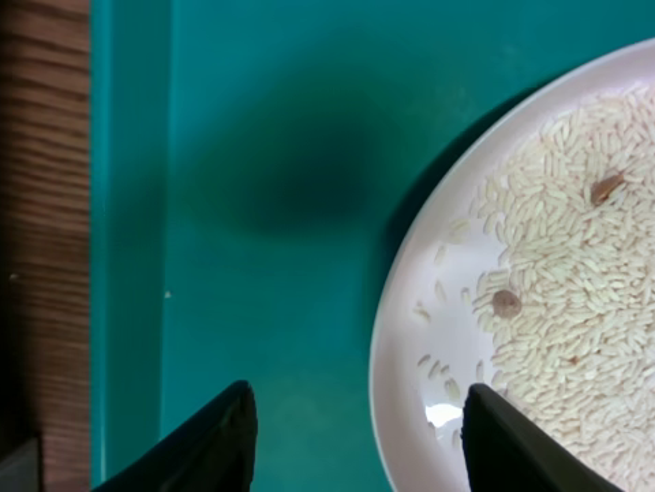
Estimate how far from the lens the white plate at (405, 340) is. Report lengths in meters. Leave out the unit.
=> 0.146
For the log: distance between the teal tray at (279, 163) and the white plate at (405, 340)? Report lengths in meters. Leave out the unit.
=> 0.071
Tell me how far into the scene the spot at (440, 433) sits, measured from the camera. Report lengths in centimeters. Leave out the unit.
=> 15.4
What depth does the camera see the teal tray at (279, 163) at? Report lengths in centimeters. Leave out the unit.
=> 14.0
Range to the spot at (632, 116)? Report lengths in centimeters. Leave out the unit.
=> 12.8
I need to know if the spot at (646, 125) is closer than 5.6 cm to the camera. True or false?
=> False
